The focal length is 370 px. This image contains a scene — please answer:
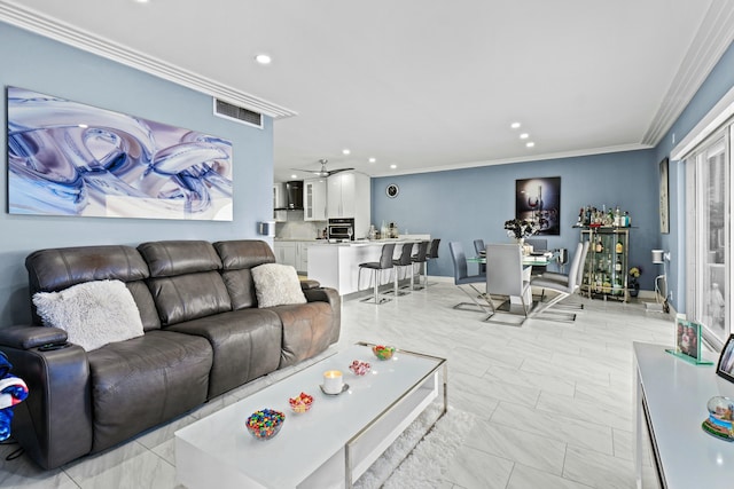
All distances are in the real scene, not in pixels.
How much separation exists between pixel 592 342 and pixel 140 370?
3943 millimetres

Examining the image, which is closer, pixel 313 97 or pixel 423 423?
pixel 423 423

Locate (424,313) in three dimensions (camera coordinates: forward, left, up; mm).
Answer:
(5098, -803, -954)

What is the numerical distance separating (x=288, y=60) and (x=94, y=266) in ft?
6.99

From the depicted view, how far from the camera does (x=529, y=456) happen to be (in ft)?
6.13

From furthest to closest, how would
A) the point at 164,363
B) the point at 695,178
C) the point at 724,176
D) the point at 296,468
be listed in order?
the point at 695,178
the point at 724,176
the point at 164,363
the point at 296,468

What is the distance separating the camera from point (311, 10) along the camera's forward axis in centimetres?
236

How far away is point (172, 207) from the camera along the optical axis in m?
3.27

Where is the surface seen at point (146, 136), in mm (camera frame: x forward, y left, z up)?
(3076, 1847, 902)

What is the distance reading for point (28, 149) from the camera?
2.46m

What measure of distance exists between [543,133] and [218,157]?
4.39 metres

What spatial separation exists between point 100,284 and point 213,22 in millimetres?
1898

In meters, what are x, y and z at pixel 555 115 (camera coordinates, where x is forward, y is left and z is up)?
(4.48, -2.30, 1.58)

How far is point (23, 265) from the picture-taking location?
2453 millimetres

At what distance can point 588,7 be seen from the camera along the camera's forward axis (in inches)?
91.7

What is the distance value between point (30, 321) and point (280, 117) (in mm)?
3077

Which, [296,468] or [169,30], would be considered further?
[169,30]

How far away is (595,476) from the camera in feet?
5.58

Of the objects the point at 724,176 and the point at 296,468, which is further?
the point at 724,176

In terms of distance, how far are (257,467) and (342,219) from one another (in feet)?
24.2

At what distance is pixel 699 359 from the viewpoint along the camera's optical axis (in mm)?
1648

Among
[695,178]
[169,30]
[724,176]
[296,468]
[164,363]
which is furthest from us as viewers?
[695,178]

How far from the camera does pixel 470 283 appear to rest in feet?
16.7
